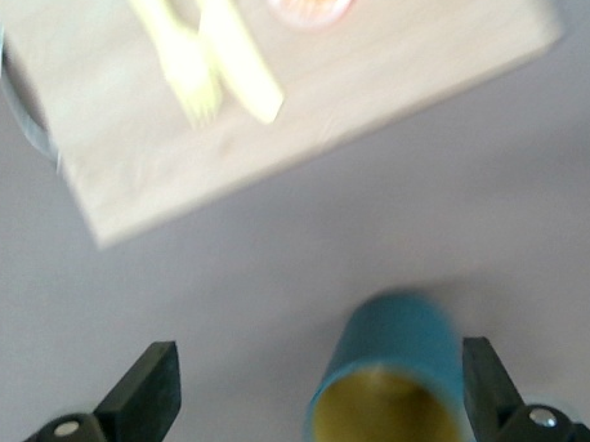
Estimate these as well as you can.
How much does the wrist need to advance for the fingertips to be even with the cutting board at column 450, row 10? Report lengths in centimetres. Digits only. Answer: 14.3
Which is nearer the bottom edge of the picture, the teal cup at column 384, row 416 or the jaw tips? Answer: The teal cup at column 384, row 416
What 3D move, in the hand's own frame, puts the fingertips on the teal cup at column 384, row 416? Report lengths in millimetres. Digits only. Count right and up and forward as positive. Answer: [+31, -119, +145]
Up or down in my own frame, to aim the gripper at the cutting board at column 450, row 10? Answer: up
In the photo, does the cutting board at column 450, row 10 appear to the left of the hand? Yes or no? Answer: No
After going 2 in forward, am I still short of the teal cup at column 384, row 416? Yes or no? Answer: Yes
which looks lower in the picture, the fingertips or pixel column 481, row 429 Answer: Pixel column 481, row 429
